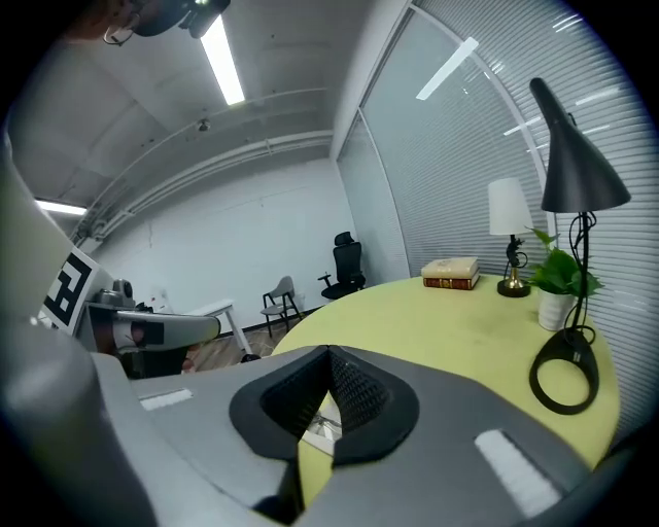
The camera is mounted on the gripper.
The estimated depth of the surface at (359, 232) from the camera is 232.4 cm.
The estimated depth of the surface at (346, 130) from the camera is 158.8 cm.
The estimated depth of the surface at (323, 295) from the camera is 213.8 cm.
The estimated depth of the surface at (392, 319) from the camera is 49.6 cm.
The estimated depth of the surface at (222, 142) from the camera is 194.1 cm.
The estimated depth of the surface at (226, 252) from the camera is 235.2 cm.
